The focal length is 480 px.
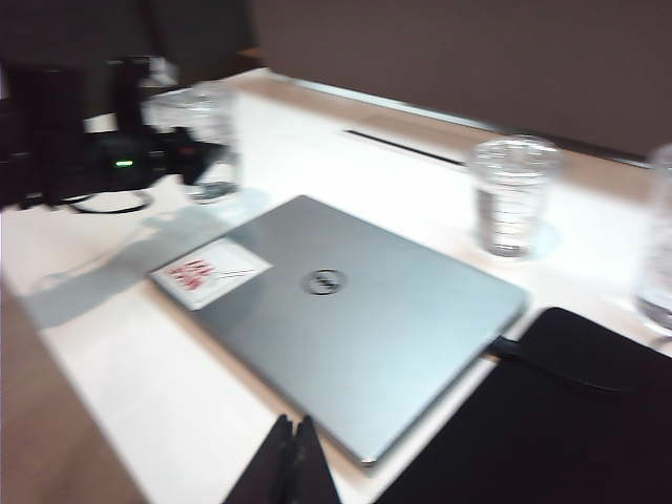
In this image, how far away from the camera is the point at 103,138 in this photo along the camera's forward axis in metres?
0.451

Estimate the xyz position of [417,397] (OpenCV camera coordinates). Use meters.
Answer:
(0.056, 0.110, 0.359)

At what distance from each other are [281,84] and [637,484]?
1065 mm

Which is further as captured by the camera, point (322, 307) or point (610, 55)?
point (610, 55)

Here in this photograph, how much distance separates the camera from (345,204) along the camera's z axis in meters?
0.647

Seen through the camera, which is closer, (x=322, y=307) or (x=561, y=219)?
(x=322, y=307)

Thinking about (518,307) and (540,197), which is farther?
(540,197)

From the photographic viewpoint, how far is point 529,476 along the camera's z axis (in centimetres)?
31.4

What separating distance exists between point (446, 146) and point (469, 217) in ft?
0.744

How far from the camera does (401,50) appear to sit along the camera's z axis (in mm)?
858

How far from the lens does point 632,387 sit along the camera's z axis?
1.201 feet

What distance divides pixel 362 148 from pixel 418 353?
18.80 inches

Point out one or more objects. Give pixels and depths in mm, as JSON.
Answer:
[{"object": "cup", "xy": [205, 137], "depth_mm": 515}]

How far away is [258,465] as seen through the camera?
8.2 centimetres

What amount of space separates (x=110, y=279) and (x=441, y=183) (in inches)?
17.42

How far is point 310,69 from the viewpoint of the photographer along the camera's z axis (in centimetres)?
106.7

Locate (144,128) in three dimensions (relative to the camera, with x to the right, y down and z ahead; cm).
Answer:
(-20.2, -12.4, 48.9)

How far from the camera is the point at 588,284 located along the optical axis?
477mm
